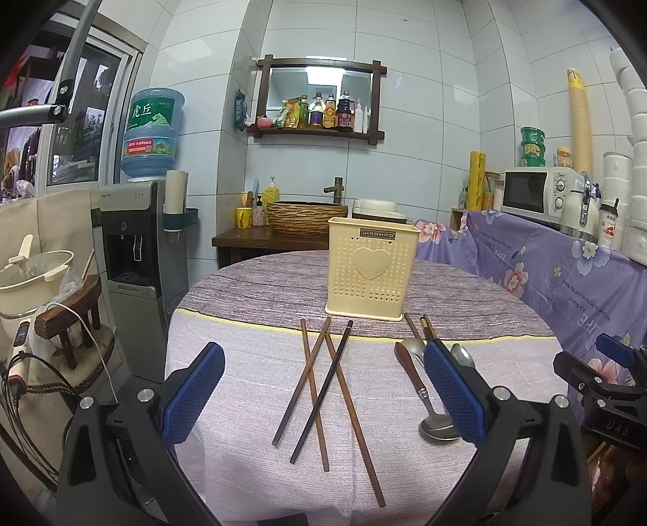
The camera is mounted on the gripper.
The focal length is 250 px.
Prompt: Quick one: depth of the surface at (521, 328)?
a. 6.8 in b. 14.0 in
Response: b.

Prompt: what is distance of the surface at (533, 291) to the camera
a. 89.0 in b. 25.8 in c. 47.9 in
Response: b.

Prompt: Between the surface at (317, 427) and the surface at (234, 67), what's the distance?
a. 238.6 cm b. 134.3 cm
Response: b.

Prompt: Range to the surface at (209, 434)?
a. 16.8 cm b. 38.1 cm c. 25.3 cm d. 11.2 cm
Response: a.

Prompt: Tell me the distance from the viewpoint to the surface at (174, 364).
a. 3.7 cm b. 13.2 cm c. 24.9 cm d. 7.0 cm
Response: c.

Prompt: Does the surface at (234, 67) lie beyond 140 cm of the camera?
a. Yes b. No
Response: b.

